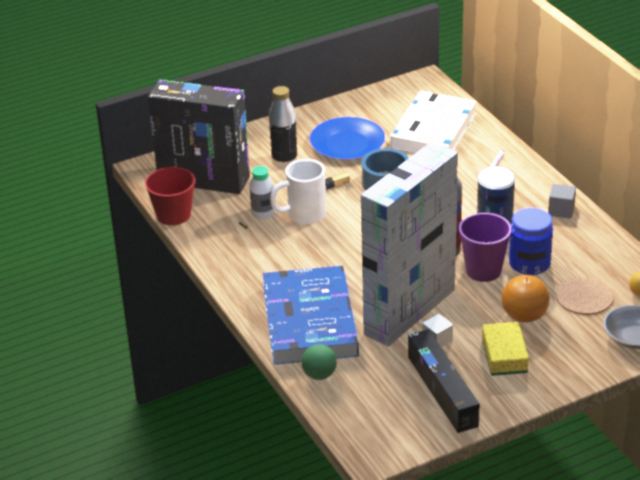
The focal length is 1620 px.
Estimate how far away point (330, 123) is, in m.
3.214
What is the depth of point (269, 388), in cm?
355.8
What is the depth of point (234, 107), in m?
2.943
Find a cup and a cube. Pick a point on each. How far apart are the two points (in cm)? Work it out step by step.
Cup: pixel (171, 194), depth ≈ 302.1 cm
Cube: pixel (440, 329), depth ≈ 267.1 cm
Offset across the image ≈ 52.9 cm
Depth offset = 302.1 - 267.1 = 35.0 cm
Distance = √(offset across the image² + depth offset²) = √(52.9² + 35.0²) = 63.4 cm
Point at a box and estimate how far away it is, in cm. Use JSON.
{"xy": [443, 381], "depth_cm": 254.8}
